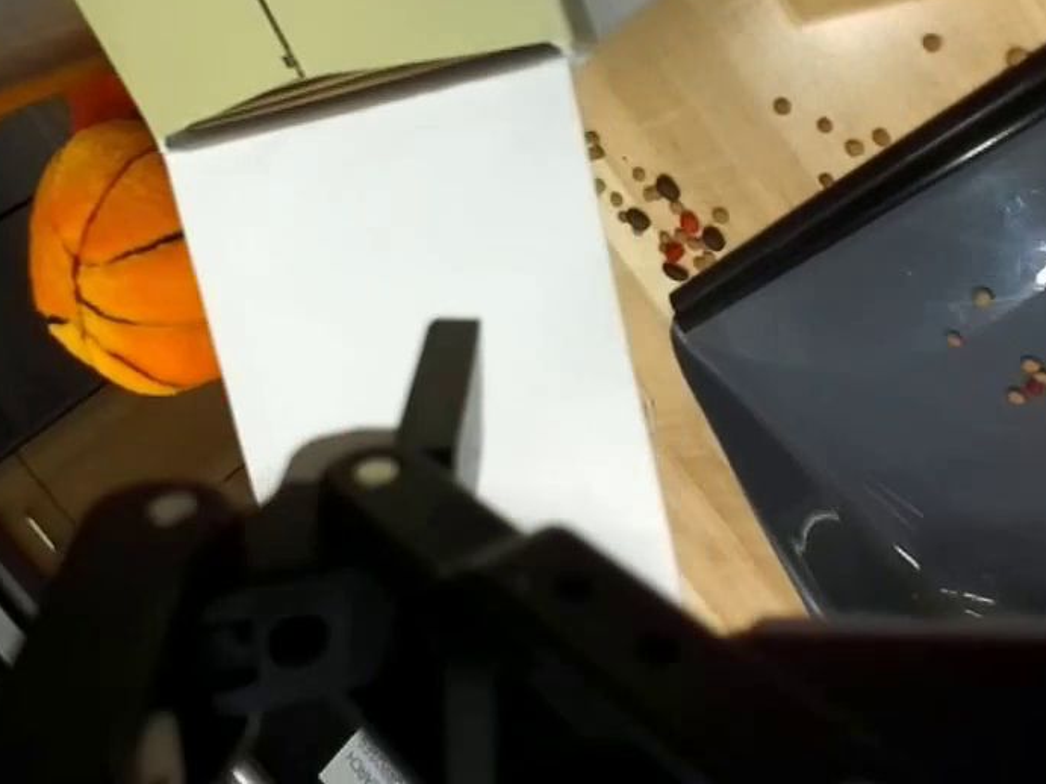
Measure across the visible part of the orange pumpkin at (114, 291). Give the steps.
Real size ≈ 13.6 cm
Edges: (72, 133), (141, 393)
Size in pixels = √((141 − 72)² + (393 − 133)²) = 269 px
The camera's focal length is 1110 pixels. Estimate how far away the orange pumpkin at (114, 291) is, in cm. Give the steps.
Depth = focal length × real size ÷ size in pixels = 1110 × 13.6 ÷ 269 = 56.1 cm
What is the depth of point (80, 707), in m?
0.081
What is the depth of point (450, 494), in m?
0.110
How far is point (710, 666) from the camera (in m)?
0.081
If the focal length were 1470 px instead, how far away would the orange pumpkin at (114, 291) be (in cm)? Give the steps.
Depth = focal length × real size ÷ size in pixels = 1470 × 13.6 ÷ 269 = 74.3 cm
